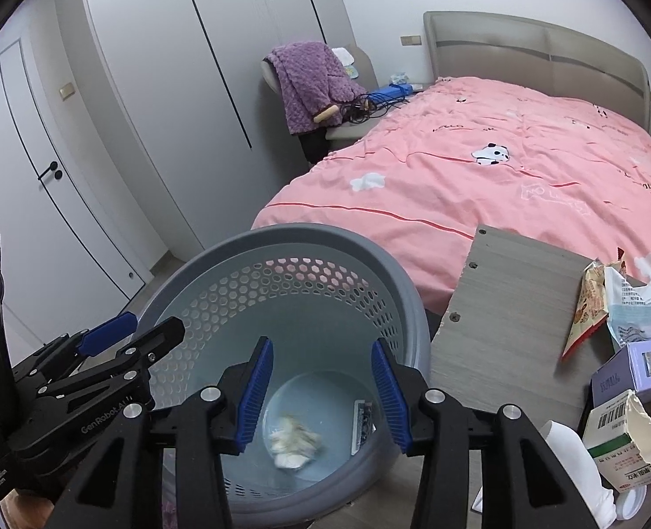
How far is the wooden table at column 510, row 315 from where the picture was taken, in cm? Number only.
16.5

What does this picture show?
A black gripper with blue-lined jaws is held over a grey perforated basket with a few items inside, in a bedroom with a pink-covered bed and a cluttered grey table.

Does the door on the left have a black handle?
Yes, it does

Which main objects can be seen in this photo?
Basket, bed, table, chair, boxes, snack packet, door, gripper

